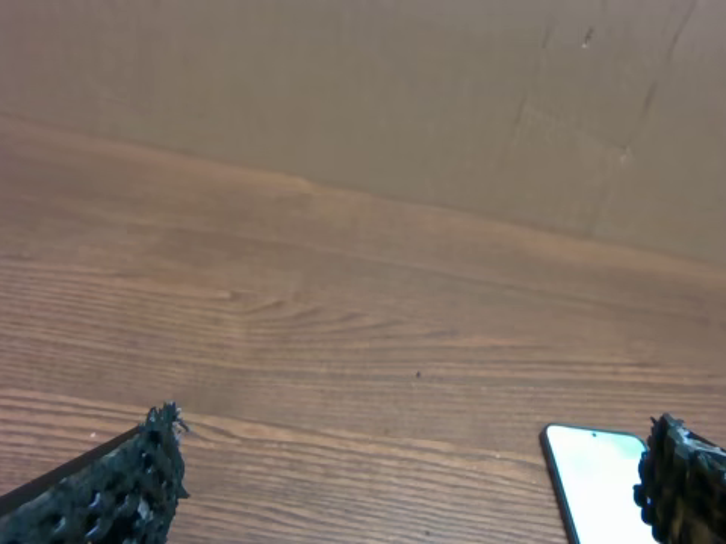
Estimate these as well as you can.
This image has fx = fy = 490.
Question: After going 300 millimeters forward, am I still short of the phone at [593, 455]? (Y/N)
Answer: N

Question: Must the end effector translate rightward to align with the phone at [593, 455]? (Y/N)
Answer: Y

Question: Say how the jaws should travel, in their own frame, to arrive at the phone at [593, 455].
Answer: right 115 millimeters, then down 176 millimeters, then forward 165 millimeters

